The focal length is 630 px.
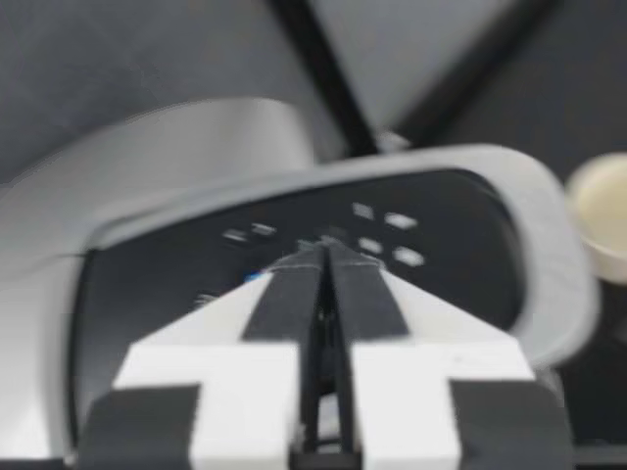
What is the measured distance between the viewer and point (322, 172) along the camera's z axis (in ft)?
0.855

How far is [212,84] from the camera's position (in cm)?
41.0

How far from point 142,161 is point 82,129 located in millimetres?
93

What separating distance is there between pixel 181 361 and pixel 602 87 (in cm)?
55.3

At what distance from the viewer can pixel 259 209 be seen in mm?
255

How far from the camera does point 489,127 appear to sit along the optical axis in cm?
57.1

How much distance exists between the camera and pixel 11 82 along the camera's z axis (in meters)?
0.319

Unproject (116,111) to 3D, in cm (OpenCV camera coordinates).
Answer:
(-12.9, -7.2, 37.1)

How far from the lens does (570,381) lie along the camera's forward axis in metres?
0.467

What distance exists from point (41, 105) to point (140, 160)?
3.37 inches

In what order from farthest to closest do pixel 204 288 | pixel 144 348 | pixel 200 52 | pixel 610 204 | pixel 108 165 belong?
pixel 610 204
pixel 200 52
pixel 108 165
pixel 204 288
pixel 144 348

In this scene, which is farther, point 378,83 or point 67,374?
point 378,83

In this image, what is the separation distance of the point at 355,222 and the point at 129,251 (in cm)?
9.8

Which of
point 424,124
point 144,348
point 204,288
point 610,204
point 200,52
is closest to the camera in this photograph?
point 144,348

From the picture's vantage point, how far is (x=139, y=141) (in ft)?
0.993

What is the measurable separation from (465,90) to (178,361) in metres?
0.566

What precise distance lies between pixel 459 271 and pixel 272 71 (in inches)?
10.25

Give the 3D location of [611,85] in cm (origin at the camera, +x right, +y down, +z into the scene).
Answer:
(23.9, -12.5, 53.6)

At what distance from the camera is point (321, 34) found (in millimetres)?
429

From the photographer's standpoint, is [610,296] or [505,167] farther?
[610,296]

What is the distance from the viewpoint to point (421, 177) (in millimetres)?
249

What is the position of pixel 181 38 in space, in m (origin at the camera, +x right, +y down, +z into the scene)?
(-0.090, -0.116, 0.374)

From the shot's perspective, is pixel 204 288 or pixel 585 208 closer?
pixel 204 288
